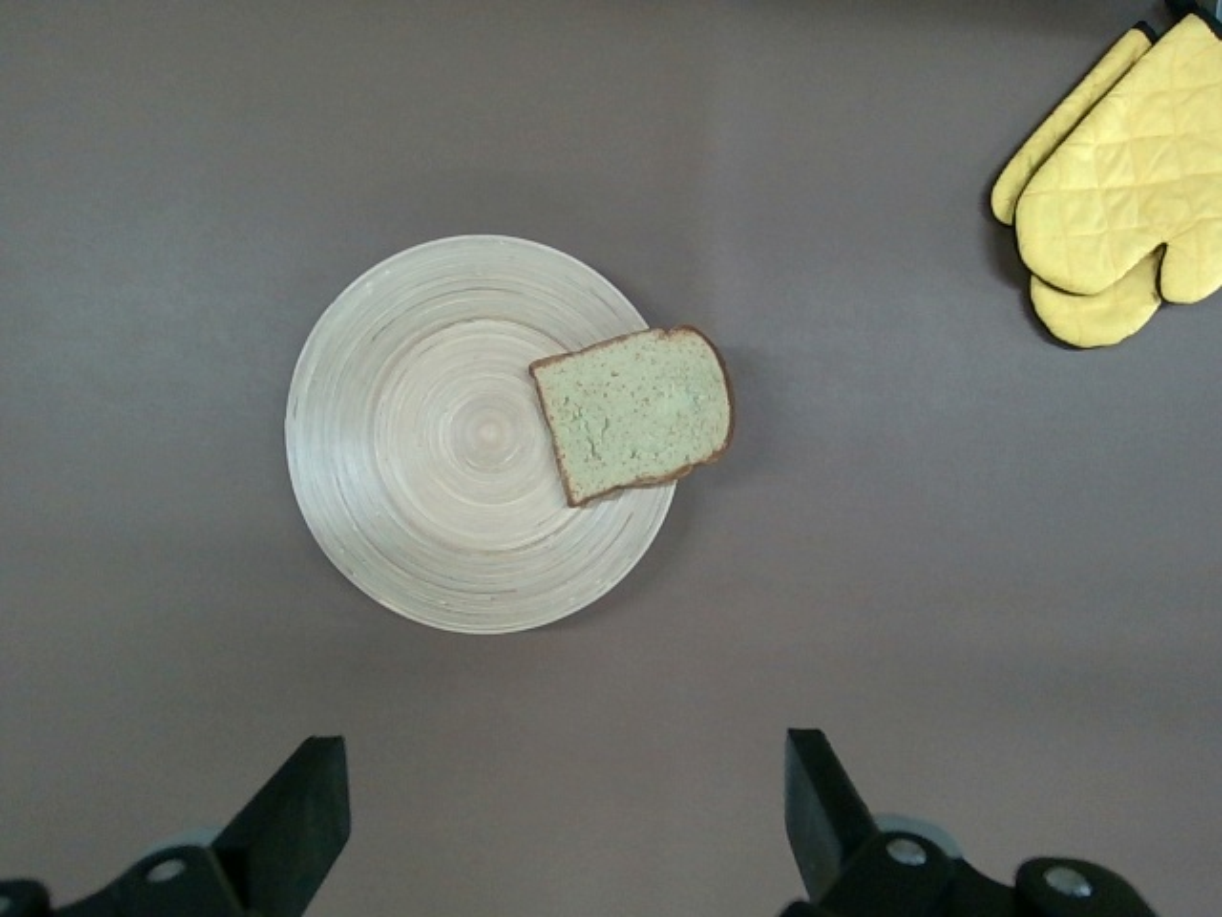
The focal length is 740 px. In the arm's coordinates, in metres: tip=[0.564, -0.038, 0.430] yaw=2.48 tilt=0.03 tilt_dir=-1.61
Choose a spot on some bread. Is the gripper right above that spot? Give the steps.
Bread: at (638, 405)
Where the gripper would land: (614, 514)
Error right in the image ≈ 0.020 m
Error up in the image ≈ 0.082 m
Image right, in the arm's axes = (cos(yaw), sin(yaw)) = (cos(2.48), sin(2.48)) = (-0.789, 0.614)
Image up, in the arm's axes = (-sin(yaw), cos(yaw)) = (-0.614, -0.789)
Move = error right * image right + error up * image up = 0.020 * (-0.789, 0.614) + 0.082 * (-0.614, -0.789) = (-0.066, -0.052) m
Goal = tip + move = (0.564, -0.038) + (-0.066, -0.052) = (0.498, -0.090) m
Length of the move = sqrt((-0.066)^2 + (-0.052)^2) = 0.084 m
Lined up (within 0.02 m)? 0.084 >= 0.02, so no
